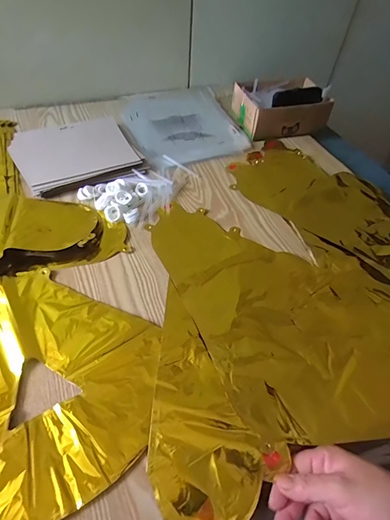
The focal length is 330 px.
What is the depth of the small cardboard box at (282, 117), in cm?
72.3
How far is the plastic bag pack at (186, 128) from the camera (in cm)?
72.5
